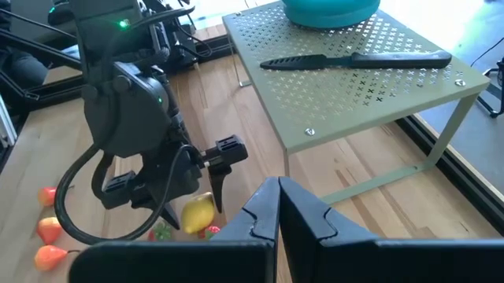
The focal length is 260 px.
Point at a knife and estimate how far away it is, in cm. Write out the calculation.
Location: (398, 60)
Opposite edges: (264, 61), (450, 59)
Apparent size = √((450 - 264)² + (61 - 59)²) = 186 px
Real size ≈ 21.2 cm
Distance from the camera = focal length × real size / apparent size = 260 × 21.2 / 186 = 29.6 cm
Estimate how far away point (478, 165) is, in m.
1.26
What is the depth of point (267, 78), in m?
0.32
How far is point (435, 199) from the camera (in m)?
0.34
